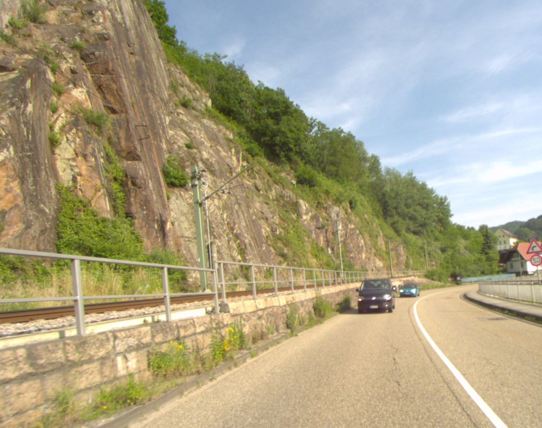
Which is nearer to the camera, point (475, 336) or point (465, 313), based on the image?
point (475, 336)

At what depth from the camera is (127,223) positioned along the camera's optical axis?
23.2 m

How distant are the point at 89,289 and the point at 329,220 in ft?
130

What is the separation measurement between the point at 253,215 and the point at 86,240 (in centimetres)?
1883

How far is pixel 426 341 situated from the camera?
858 centimetres

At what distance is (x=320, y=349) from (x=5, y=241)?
12777 mm

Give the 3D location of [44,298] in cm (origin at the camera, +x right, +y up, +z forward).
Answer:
(-673, -278, 1374)

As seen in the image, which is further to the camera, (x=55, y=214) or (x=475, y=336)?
(x=55, y=214)

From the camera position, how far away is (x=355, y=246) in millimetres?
56447

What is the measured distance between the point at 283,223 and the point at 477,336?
1405 inches

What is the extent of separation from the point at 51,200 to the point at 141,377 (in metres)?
16.2

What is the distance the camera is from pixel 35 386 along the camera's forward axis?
453 centimetres

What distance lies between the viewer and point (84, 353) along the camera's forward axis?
204 inches

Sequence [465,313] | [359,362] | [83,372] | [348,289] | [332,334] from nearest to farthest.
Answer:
1. [83,372]
2. [359,362]
3. [332,334]
4. [465,313]
5. [348,289]

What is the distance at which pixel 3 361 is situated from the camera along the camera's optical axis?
5.14 metres

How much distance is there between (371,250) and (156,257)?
158 feet

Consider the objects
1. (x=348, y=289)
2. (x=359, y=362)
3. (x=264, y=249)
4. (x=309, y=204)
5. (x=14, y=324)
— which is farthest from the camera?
(x=309, y=204)

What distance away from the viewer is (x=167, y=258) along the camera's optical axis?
880 inches

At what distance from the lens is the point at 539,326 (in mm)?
9728

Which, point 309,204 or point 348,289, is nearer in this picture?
point 348,289

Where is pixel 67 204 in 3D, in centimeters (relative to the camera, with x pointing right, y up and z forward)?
(-887, 16, 2095)

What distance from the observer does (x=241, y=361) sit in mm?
8235

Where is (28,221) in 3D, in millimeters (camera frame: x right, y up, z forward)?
(-8807, -550, 17623)
